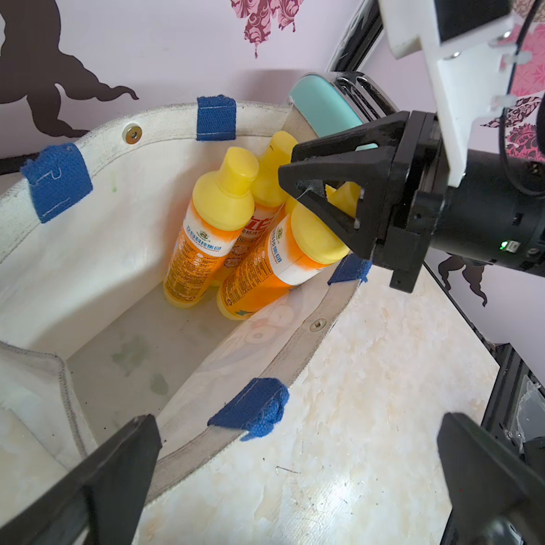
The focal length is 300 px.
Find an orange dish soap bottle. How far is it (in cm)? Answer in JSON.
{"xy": [300, 246], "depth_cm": 23.2}
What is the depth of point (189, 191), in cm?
30.9
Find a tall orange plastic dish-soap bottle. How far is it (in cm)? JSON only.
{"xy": [221, 203], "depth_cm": 25.7}
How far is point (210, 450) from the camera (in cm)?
15.6
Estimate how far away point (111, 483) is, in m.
0.078
